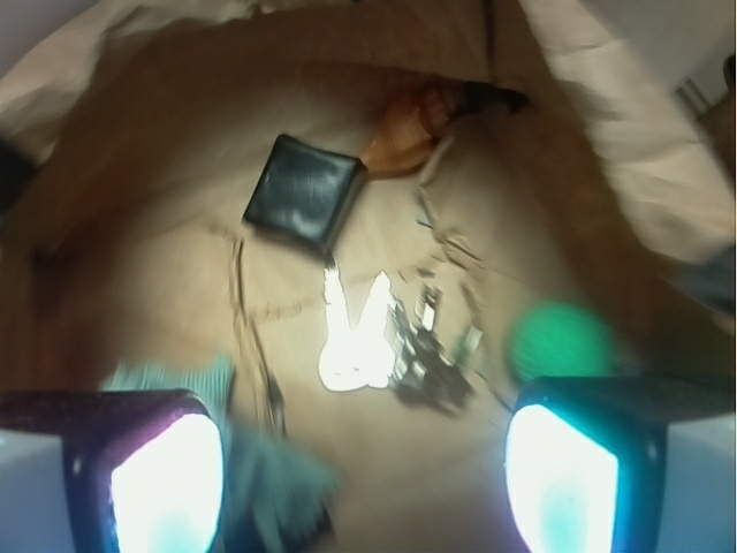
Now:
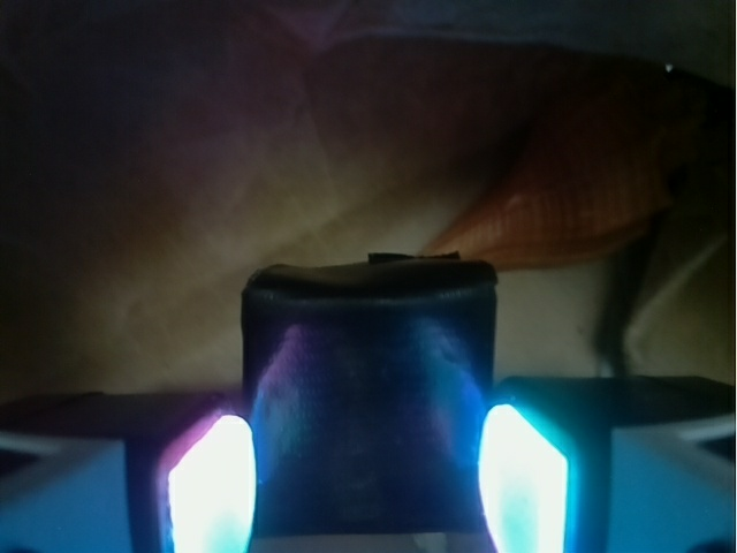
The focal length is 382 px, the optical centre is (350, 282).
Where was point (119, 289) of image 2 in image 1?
[213, 147]
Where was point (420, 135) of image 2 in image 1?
[350, 100]
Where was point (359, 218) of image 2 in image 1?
[319, 132]
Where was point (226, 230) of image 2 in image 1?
[261, 129]
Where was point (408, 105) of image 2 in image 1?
[347, 87]
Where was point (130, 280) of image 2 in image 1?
[218, 143]
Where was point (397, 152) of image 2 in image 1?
[339, 106]
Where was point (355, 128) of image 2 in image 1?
[322, 94]
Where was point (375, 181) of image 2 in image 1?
[328, 117]
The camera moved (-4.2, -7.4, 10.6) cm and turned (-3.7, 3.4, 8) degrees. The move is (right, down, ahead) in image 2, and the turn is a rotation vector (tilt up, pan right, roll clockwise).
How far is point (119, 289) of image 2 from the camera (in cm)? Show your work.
In image 1: (213, 147)
Lens distortion: small
Without the rotation = (213, 147) rotated by (3.7, -3.4, -8) degrees = (163, 138)
Parallax in y = 138 - 289 = -151 px
Pixels from centre = 138 - 282 = -144 px
Depth = (focal length · move down - pixels from centre · move ahead) / parallax = (382 · (-7.4) - (-144) · 10.6) / (-151) = (-2826.8 - (-1526.4)) / (-151) = -1300.4 / (-151) = 8.6 cm
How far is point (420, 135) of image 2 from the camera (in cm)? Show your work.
In image 1: (350, 100)
Lens distortion: small
Without the rotation = (350, 100) rotated by (3.7, -3.4, -8) degrees = (299, 72)
Parallax in x = 299 - 420 = -121 px
Pixels from centre = 299 - 350 = -51 px
Depth = (focal length · move right - pixels from centre · move ahead) / parallax = (382 · (-4.2) - (-51) · 10.6) / (-121) = (-1604.4 - (-540.6)) / (-121) = -1063.8 / (-121) = 8.8 cm
